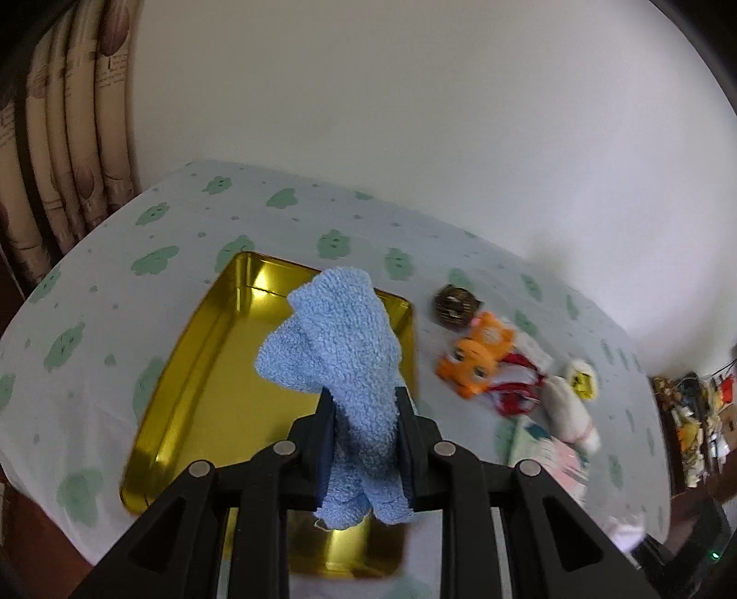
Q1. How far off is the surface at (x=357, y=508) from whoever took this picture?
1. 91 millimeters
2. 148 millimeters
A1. 1

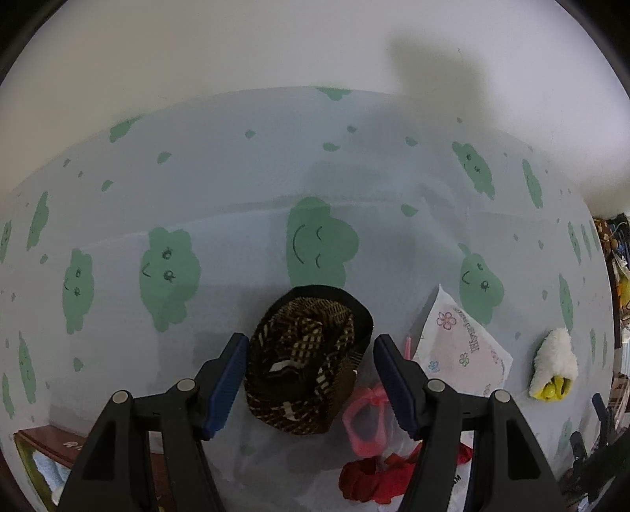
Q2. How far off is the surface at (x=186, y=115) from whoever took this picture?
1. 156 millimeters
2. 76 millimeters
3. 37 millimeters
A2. 1

